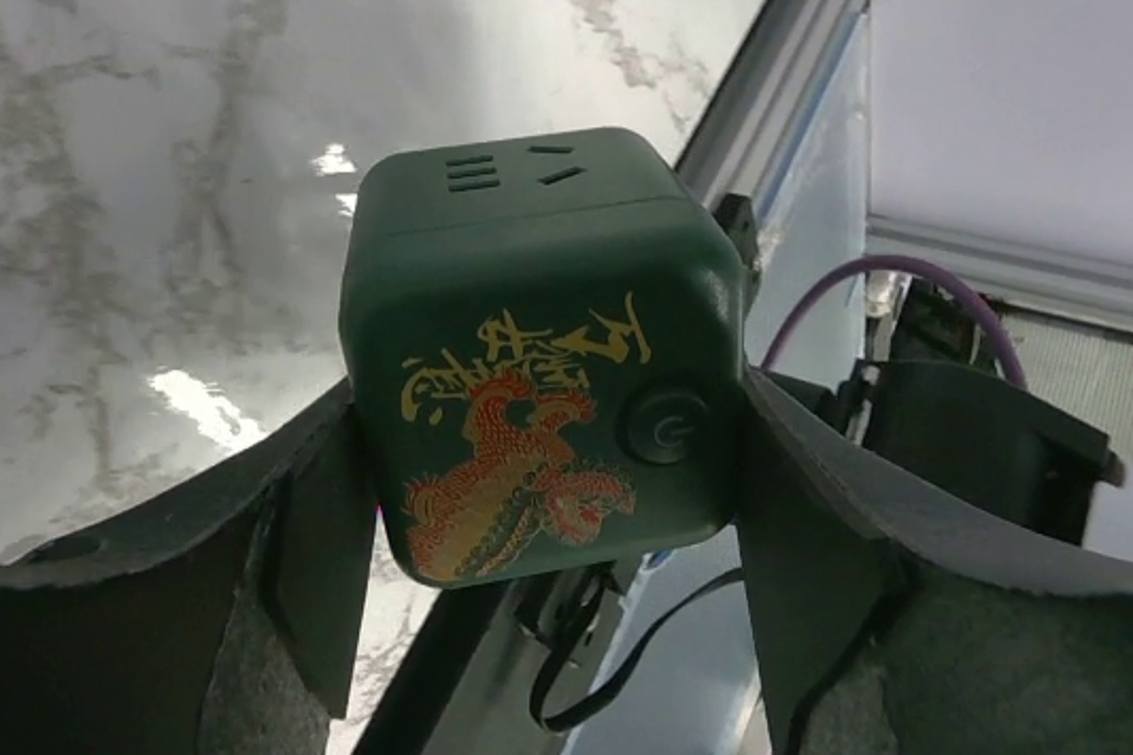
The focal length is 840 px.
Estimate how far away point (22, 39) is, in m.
0.112
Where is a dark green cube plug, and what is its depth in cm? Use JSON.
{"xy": [543, 322], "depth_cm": 11.2}
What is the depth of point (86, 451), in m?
0.135
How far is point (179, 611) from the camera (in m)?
0.063
